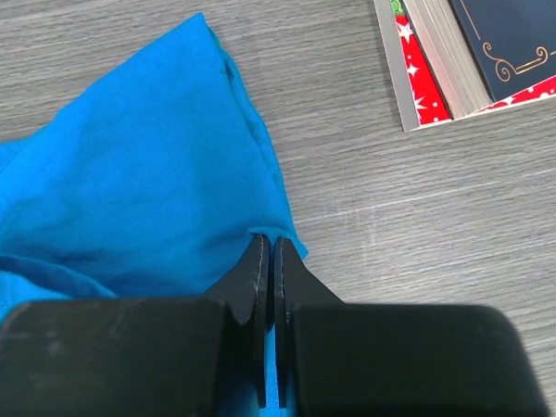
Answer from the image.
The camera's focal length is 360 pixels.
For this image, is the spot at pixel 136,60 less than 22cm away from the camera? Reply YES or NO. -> YES
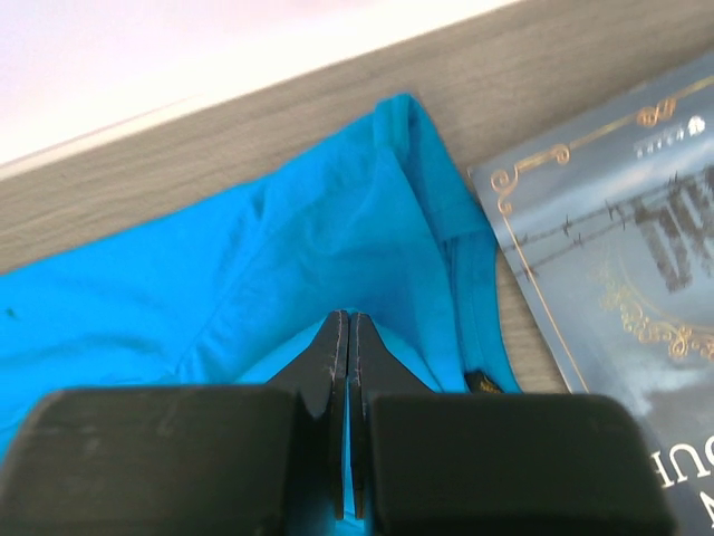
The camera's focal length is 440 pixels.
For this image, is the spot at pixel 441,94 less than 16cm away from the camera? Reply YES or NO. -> NO
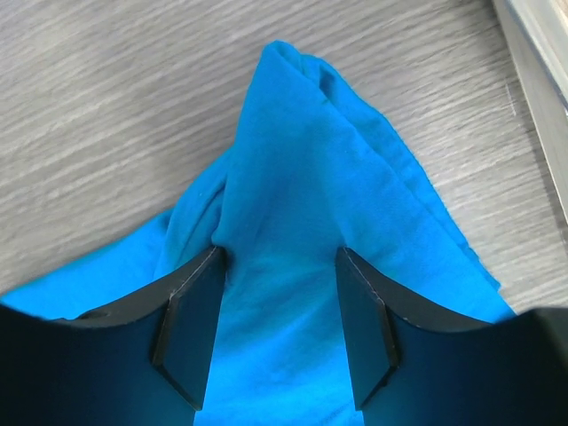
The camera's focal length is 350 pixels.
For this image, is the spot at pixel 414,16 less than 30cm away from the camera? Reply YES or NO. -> YES
